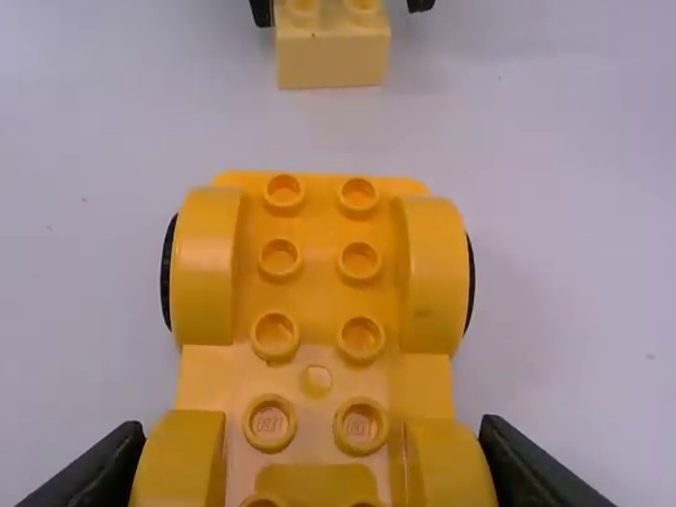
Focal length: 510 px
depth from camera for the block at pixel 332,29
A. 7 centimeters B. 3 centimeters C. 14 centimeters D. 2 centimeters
C
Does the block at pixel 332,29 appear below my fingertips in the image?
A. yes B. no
B
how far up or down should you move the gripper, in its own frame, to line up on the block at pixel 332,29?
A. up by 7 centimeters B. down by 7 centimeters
A
